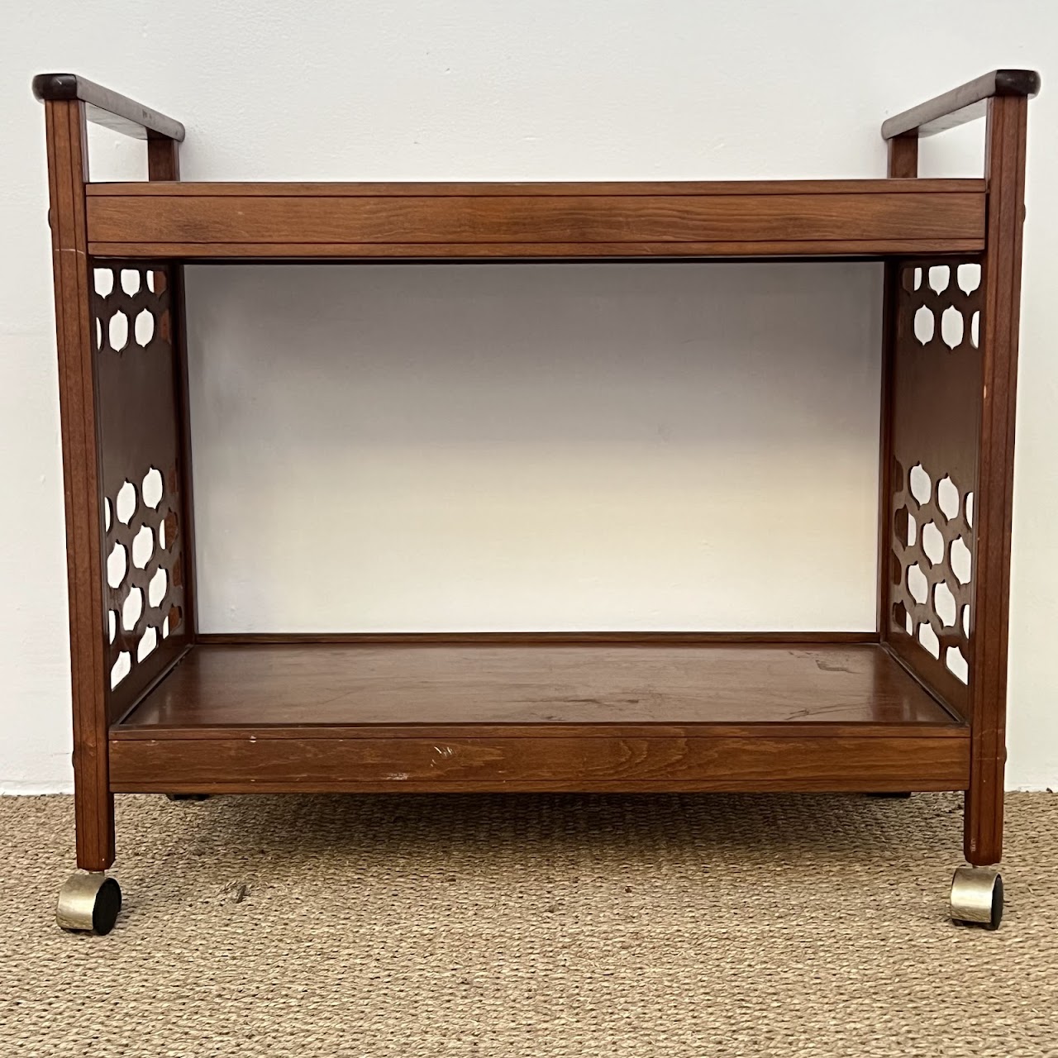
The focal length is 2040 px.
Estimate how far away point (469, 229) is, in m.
1.60
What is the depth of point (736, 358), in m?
1.96
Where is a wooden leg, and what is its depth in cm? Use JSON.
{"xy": [996, 472], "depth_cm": 162.7}
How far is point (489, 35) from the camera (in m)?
1.91
